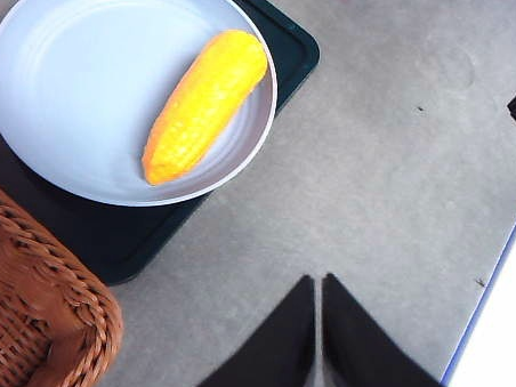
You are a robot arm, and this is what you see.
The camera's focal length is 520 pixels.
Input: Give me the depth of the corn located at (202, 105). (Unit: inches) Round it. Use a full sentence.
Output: The distance from the camera to the corn located at (202, 105) is 15 inches.
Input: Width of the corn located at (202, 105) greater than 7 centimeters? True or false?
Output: False
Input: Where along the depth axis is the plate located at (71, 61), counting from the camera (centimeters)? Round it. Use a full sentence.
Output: In camera coordinates, the plate located at (71, 61) has a depth of 40 centimeters.
